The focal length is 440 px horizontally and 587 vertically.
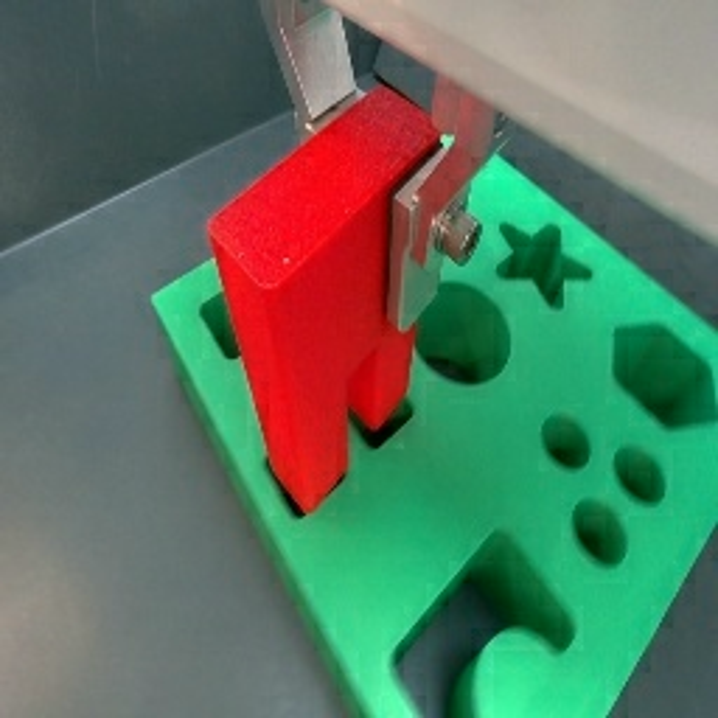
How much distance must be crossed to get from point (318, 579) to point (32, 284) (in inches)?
10.41

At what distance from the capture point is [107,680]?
0.623 ft

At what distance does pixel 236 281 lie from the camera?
4.33 inches

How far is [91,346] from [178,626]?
150 mm

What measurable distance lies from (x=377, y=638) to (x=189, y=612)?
9.9 centimetres

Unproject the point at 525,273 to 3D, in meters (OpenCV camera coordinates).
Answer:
(0.113, -0.041, 0.282)

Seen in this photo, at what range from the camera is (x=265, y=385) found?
13.2 cm

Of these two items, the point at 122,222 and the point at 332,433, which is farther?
the point at 122,222

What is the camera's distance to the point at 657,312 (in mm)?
238

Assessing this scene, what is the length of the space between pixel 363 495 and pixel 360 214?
0.330ft

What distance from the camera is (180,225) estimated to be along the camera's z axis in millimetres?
331

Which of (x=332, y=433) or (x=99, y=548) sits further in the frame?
(x=99, y=548)

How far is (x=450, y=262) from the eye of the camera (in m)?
0.249

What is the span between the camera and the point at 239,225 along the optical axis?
0.360ft

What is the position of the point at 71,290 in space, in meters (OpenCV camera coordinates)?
(-0.191, -0.035, 0.296)

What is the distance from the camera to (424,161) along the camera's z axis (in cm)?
11.8

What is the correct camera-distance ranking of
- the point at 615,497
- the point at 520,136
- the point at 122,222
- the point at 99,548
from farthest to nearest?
the point at 520,136 → the point at 122,222 → the point at 99,548 → the point at 615,497

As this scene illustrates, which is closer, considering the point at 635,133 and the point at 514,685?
the point at 635,133

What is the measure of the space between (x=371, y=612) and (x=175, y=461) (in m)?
0.134

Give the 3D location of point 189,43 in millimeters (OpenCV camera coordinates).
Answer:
(-122, -179, 327)

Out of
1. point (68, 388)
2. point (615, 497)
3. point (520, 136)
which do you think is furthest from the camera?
point (520, 136)

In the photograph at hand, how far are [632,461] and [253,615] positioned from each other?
0.606 feet

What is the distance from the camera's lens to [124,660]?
7.63 inches
